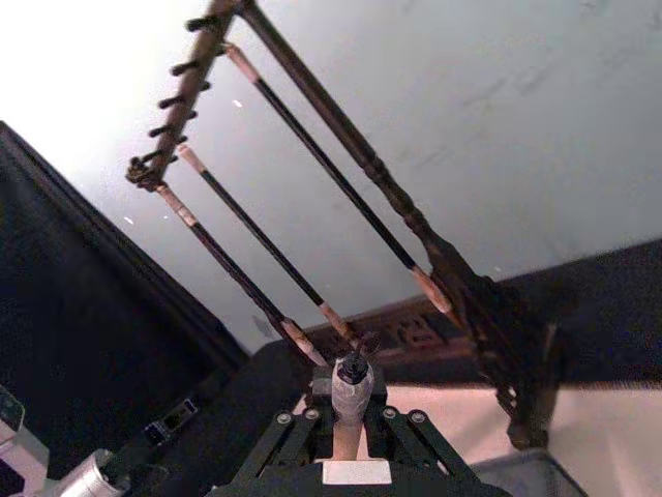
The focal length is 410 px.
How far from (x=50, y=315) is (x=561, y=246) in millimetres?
1048

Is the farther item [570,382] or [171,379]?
[171,379]

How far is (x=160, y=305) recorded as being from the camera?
107.3 cm

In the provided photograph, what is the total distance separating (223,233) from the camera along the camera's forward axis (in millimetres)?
783

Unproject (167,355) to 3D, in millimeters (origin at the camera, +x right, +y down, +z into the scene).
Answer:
(-420, 277, 1054)

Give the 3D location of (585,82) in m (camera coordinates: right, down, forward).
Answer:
(0.192, -0.124, 0.301)

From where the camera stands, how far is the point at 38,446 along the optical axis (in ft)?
1.372

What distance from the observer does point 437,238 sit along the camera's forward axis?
0.260 metres

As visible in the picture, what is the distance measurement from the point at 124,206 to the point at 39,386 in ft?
1.433

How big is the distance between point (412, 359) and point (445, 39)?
0.896 feet

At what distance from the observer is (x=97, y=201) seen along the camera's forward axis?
3.451 ft

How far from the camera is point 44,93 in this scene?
0.833m

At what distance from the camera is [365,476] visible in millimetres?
97

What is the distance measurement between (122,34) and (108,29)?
0.034 meters

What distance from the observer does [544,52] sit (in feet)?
0.998

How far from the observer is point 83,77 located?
0.709 meters

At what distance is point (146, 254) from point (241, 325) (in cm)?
32.9

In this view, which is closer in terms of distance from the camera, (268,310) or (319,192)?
(268,310)

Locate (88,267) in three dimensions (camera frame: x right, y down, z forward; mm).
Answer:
(-612, 48, 1030)

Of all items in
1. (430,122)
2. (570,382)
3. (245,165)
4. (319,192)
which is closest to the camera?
(570,382)

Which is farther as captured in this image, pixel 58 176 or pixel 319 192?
pixel 58 176

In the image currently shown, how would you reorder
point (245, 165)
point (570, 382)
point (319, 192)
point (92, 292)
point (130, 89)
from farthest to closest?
point (92, 292) > point (130, 89) > point (245, 165) > point (319, 192) > point (570, 382)

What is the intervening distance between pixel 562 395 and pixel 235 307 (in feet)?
2.649
